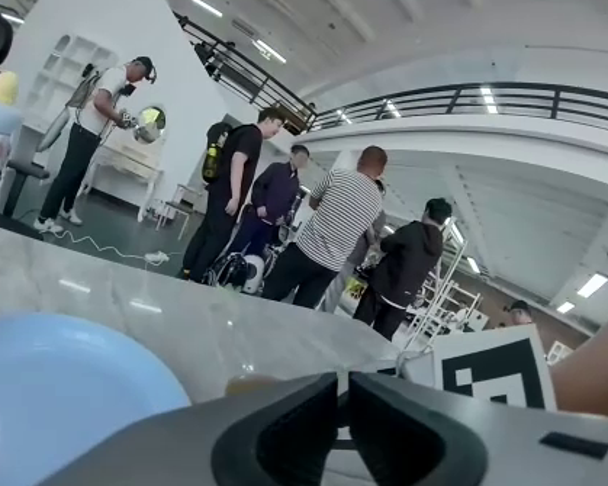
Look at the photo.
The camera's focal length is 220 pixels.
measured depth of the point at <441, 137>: 1.96 metres
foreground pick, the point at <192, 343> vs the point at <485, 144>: the point at <192, 343>
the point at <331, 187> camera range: 1.32 metres
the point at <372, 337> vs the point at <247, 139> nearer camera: the point at <372, 337>
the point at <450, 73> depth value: 2.96 metres
